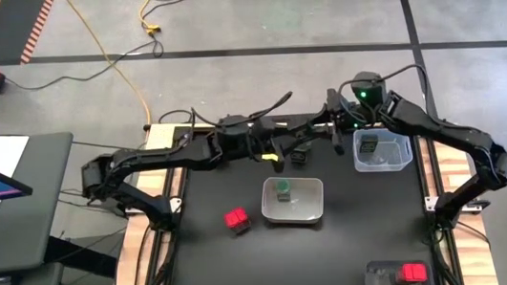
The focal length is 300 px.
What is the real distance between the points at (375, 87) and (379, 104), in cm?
4.7
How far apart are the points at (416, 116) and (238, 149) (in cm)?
43.7
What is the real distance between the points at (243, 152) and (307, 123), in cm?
18.9
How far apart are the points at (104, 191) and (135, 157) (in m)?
0.103
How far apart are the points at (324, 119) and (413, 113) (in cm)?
22.9
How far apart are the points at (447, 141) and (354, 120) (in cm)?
21.6
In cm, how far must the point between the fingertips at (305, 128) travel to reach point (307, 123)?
1.7
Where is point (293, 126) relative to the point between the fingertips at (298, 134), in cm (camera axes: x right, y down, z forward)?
-1.3, -2.2, 0.5
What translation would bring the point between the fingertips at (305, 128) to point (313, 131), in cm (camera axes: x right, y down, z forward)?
2.2, 1.1, -2.6
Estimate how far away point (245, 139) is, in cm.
78.1
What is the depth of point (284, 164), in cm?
76.9
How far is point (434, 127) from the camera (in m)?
0.684
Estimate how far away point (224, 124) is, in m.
0.706
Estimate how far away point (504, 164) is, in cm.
67.4
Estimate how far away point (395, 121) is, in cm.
70.0
